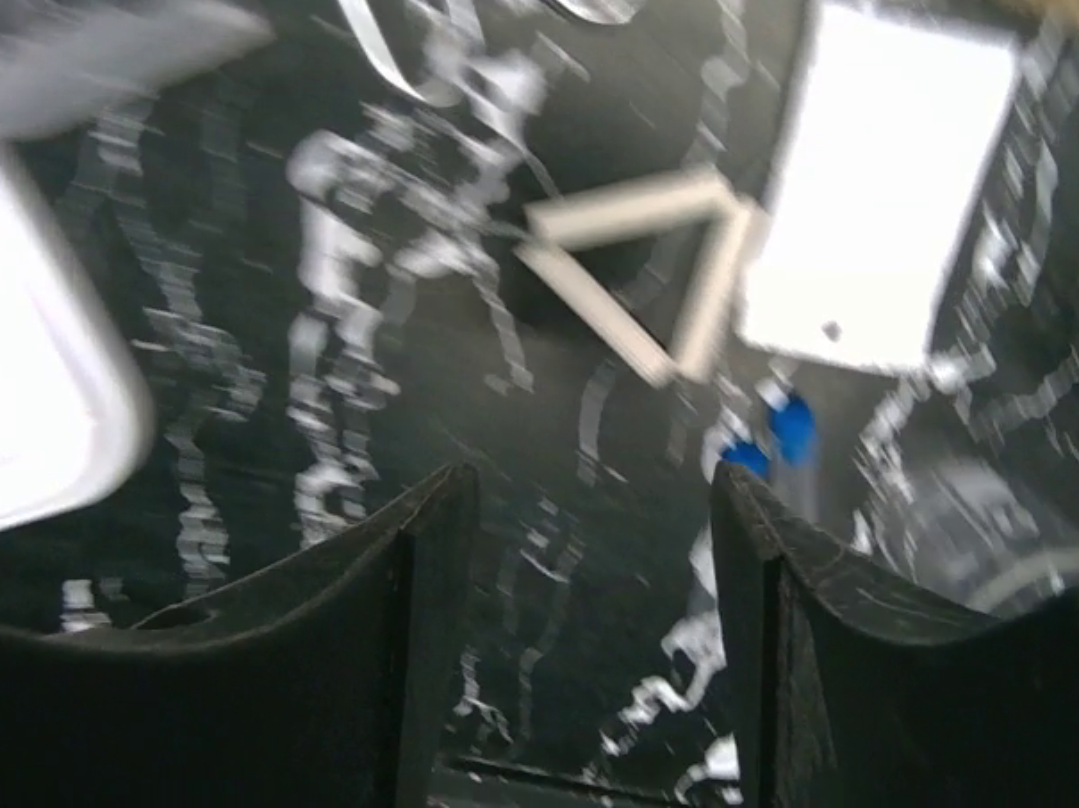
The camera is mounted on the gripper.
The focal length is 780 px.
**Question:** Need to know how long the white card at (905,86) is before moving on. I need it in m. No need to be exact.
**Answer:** Roughly 0.10 meters at its longest.

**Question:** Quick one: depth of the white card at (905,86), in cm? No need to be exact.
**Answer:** 21 centimeters from the camera.

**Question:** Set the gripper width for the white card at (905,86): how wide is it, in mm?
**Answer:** Close to 60 millimeters.

